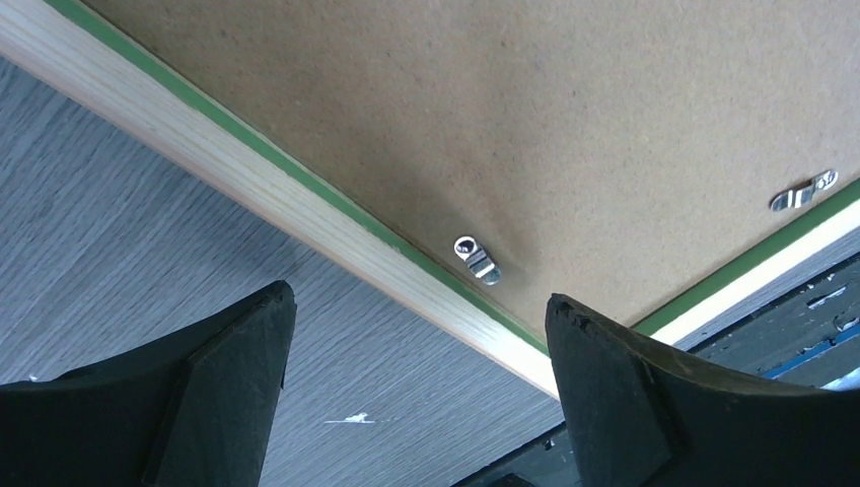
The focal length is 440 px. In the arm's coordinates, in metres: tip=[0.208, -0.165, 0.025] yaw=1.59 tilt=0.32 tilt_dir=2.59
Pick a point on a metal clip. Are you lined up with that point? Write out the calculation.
Metal clip: pixel (482, 266)
Going straight down, the gripper lands at: (418, 288)
Error right in the picture ≈ 0.025 m
Error up in the picture ≈ 0.001 m
Picture right, in the arm's axes = (cos(yaw), sin(yaw)) = (cos(1.59), sin(1.59)) = (-0.019, 1.000)
Picture up, in the arm's axes = (-sin(yaw), cos(yaw)) = (-1.000, -0.019)
Move = error right × picture right + error up × picture up = 0.025 × (-0.019, 1.000) + 0.001 × (-1.000, -0.019) = (-0.001, 0.025) m
Target = tip + move = (0.208, -0.165) + (-0.001, 0.025) = (0.207, -0.140) m
Length of the move = √((-0.001)² + 0.025²) = 0.025 m
Lined up (within 0.02 m)? 0.025 ≥ 0.02, so no
